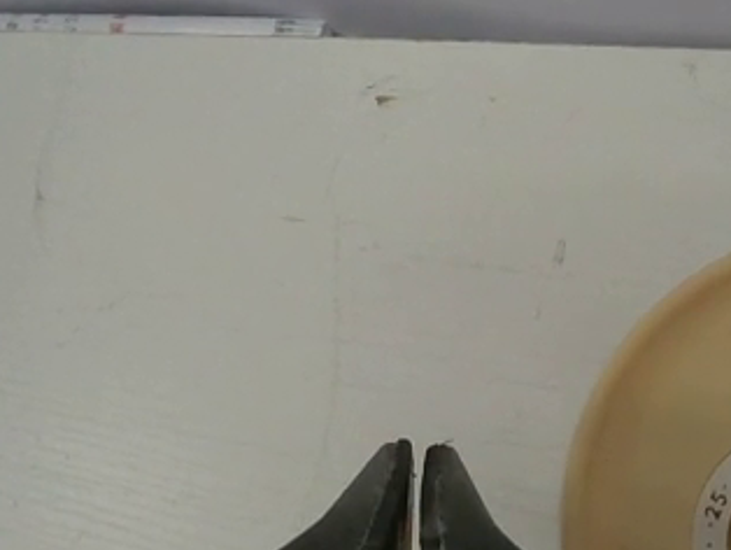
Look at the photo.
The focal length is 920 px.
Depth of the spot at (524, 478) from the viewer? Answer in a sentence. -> Its depth is about 24.8 cm.
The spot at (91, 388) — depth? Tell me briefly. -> 31.2 cm, roughly.
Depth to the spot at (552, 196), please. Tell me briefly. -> Estimated at 27.2 cm.
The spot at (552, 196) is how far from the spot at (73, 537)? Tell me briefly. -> Roughly 18.7 cm in a straight line.
